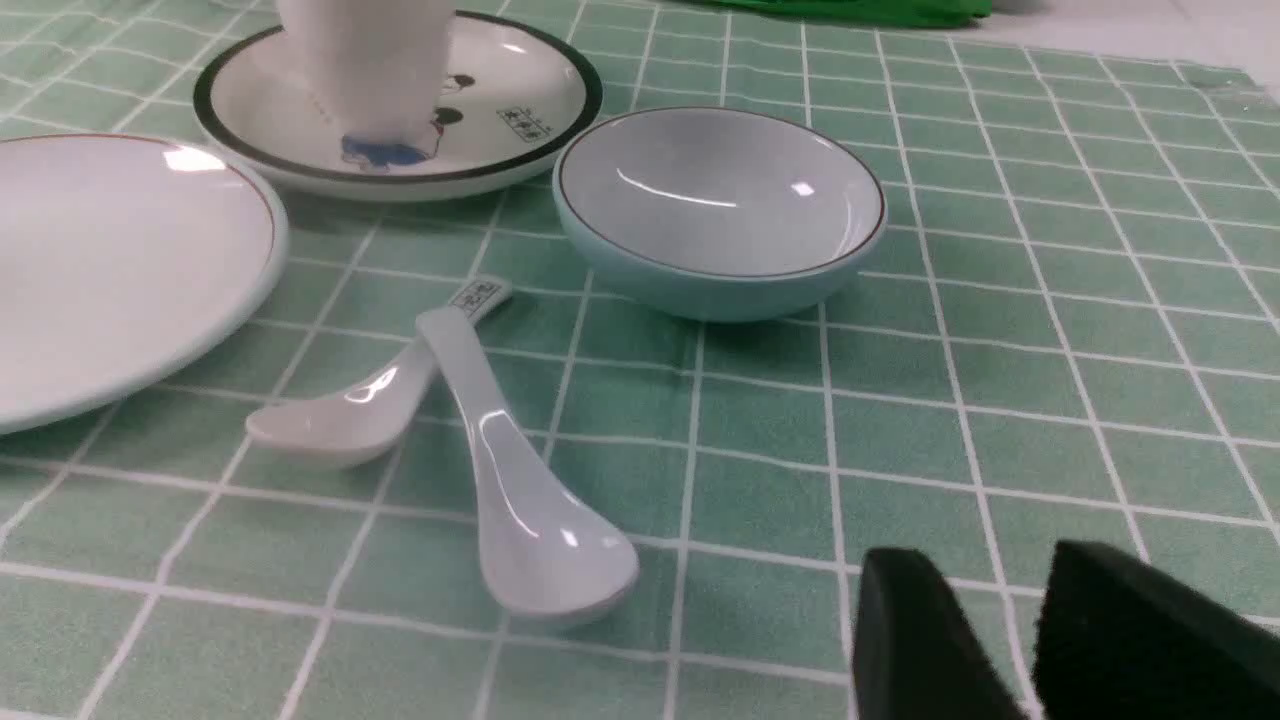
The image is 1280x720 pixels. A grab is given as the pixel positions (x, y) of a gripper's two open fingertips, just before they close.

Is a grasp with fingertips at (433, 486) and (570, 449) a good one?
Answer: Yes

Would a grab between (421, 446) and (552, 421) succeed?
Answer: Yes

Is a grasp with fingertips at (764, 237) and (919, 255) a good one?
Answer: Yes

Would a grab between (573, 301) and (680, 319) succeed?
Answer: No

